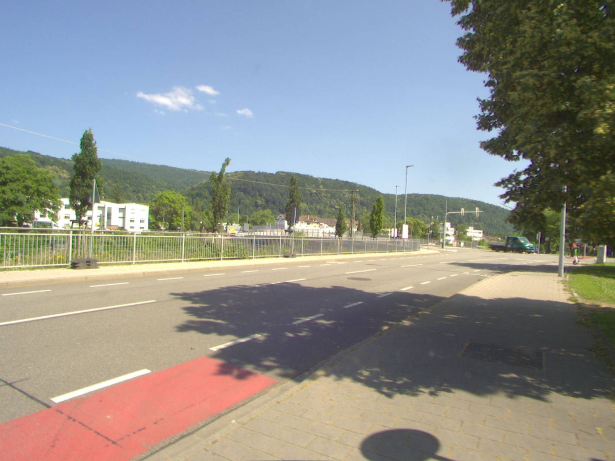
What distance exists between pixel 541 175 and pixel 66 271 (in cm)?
1224

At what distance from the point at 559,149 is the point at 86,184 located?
612 inches

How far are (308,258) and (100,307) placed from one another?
1646cm

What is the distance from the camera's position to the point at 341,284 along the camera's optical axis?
12034 mm

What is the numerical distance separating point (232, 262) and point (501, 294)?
1102cm

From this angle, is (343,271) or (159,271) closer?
(159,271)

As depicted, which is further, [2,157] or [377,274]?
[2,157]

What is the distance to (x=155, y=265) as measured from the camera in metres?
14.1

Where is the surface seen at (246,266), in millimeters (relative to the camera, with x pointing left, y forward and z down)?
(2804, 17149, 1594)

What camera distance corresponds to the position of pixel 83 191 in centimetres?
1438

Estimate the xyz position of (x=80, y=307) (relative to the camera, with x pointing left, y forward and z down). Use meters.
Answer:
(4.11, 6.62, 1.34)

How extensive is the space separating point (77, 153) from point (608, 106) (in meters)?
16.4

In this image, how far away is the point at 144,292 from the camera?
8512 millimetres

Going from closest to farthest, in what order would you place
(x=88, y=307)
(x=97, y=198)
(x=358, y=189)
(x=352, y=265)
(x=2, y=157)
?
(x=88, y=307), (x=97, y=198), (x=352, y=265), (x=358, y=189), (x=2, y=157)

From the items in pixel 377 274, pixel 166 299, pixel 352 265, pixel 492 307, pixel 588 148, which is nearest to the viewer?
pixel 588 148

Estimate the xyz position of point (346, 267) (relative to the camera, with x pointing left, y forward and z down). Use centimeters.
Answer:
(-190, 1833, 173)

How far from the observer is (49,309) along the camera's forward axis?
628cm

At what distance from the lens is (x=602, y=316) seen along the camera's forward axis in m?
7.42

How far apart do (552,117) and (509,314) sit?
4694mm

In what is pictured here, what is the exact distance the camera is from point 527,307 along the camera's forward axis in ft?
27.7

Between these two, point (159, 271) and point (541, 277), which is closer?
point (159, 271)

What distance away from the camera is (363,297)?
9.74m

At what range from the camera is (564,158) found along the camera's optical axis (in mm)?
3540
